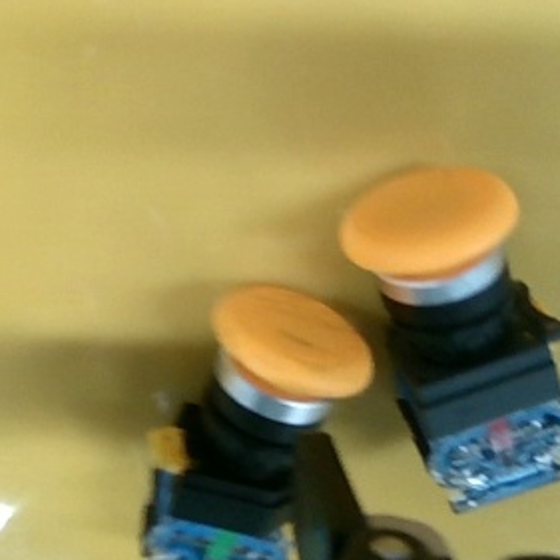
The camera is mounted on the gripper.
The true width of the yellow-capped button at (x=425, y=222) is 0.037 meters.
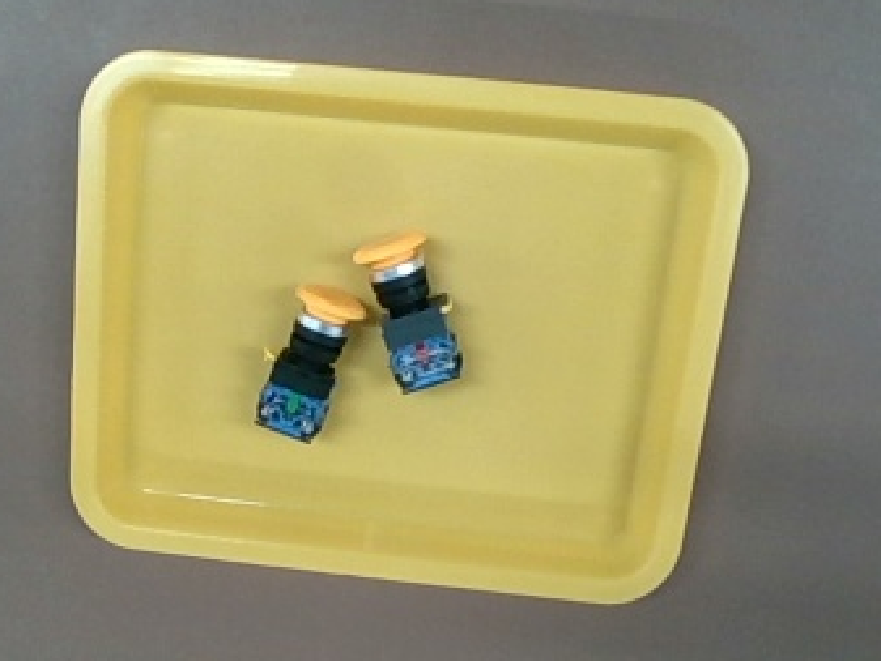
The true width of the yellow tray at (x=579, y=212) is 0.330 meters.
